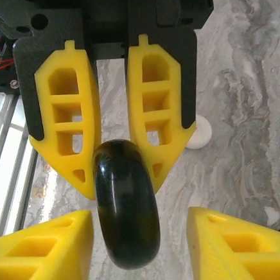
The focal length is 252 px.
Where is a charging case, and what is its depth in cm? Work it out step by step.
Position in the image: (201, 133)
Opposite edges: (196, 149), (205, 119)
Size in pixels = sqrt((205 - 196)^2 + (149 - 119)^2) = 31 px
Real size: about 4.2 cm
Distance = focal length * real size / size in pixels = 252 * 4.2 / 31 = 34.1 cm
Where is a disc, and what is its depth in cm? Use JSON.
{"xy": [127, 210], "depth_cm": 8.1}
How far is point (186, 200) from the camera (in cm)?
30.3
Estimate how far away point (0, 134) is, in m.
0.341
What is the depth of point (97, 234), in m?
0.284
